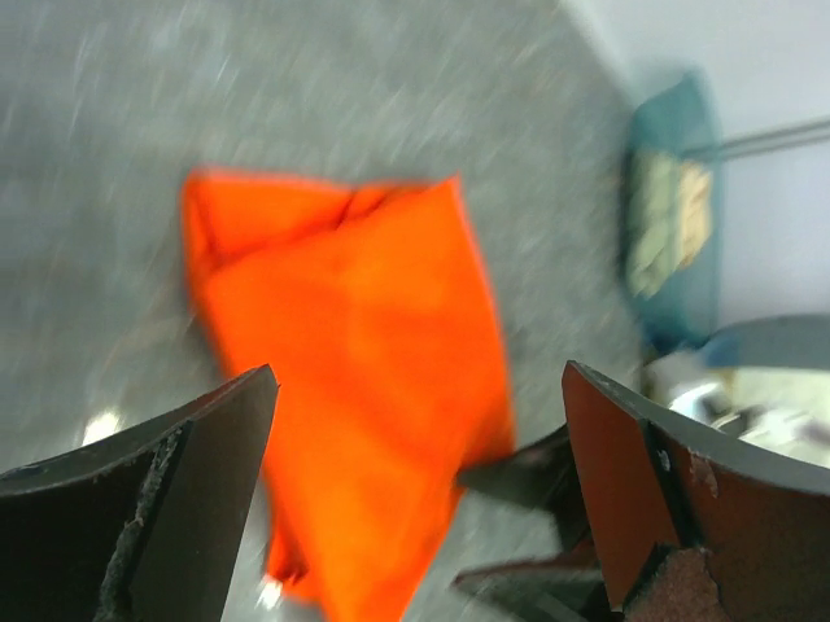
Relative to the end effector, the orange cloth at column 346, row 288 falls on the left.
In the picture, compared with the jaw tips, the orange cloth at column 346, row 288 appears higher.
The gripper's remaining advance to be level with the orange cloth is 9.3 cm.
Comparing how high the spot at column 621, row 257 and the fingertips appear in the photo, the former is higher.
